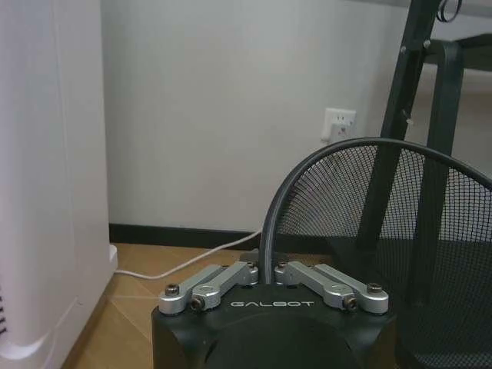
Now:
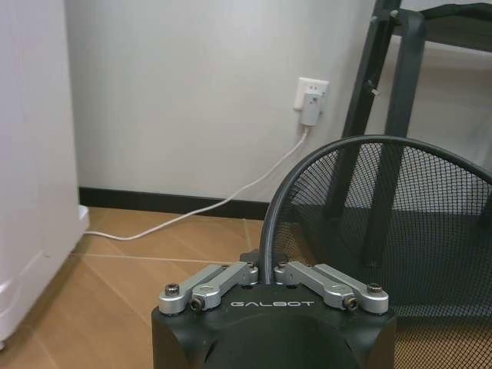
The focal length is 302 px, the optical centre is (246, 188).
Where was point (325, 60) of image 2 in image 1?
[352, 90]
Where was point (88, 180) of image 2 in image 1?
[116, 216]
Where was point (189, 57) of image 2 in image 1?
[216, 93]
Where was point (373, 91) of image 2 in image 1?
[408, 120]
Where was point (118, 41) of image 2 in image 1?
[147, 81]
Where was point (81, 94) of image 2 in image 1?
[110, 133]
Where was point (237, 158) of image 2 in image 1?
[264, 191]
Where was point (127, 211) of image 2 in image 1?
[153, 247]
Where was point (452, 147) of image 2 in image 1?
[489, 173]
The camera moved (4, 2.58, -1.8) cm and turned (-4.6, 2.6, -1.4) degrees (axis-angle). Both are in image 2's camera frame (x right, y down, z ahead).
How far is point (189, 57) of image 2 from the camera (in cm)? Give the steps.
In image 1: (216, 93)
Lens distortion: small
Corrected for the turn = (216, 93) rotated by (4.6, -2.6, 1.4) degrees = (204, 64)
Disparity in x = 204 - 189 = 15 px
Pixels from centre = 204 - 246 = -42 px
Depth = (focal length * move right - pixels from centre * move ahead) / disparity = (302 * 4 - (-42) * (-1.8)) / 15 = (1208 - 75.6) / 15 = 1132.4 / 15 = 75.5 cm
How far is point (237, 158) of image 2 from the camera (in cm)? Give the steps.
In image 1: (264, 191)
Lens distortion: small
Corrected for the turn = (264, 191) rotated by (4.6, -2.6, 1.4) degrees = (251, 167)
Disparity in x = 251 - 237 = 14 px
Pixels from centre = 251 - 246 = 5 px
Depth = (focal length * move right - pixels from centre * move ahead) / disparity = (302 * 4 - 5 * (-1.8)) / 14 = (1208 - (-9)) / 14 = 1217 / 14 = 86.9 cm
